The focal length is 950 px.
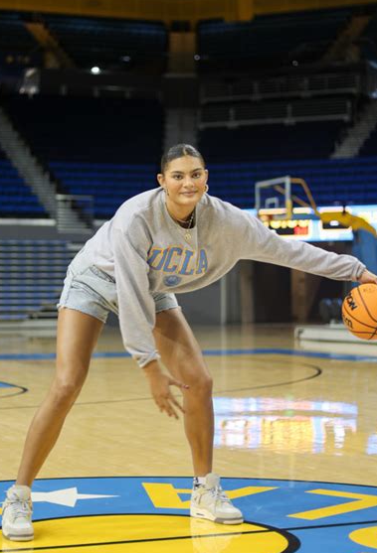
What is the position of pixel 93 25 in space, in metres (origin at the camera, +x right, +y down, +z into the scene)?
(-2.71, -7.13, 26.89)

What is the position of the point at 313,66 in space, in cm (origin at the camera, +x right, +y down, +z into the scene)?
(335, -563, 2533)

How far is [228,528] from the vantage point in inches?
149

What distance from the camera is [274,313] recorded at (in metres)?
25.7

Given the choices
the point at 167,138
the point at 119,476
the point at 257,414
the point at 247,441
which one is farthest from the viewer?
the point at 167,138

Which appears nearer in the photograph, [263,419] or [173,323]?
[173,323]

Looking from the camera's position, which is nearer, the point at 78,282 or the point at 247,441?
the point at 78,282

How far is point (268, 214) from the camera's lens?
1963 cm

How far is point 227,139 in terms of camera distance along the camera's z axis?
88.0 ft

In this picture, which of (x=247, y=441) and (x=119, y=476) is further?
(x=247, y=441)

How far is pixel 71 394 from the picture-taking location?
3789 millimetres

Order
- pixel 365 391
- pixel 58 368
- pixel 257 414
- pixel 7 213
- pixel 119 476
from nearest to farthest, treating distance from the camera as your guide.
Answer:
pixel 58 368
pixel 119 476
pixel 257 414
pixel 365 391
pixel 7 213

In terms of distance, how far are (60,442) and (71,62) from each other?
21.8 metres

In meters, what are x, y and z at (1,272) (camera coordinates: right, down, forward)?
(-4.49, -0.10, 22.84)

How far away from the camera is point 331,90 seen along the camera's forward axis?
2540 cm

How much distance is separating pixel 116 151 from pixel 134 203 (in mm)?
23061

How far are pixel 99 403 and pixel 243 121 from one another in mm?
19093

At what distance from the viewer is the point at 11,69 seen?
83.8ft

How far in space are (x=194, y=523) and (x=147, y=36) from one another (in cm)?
2439

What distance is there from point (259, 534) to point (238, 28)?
79.9ft

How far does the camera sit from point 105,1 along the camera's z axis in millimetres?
26639

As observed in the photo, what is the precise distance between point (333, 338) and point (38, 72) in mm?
13766

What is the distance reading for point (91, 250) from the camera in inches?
156
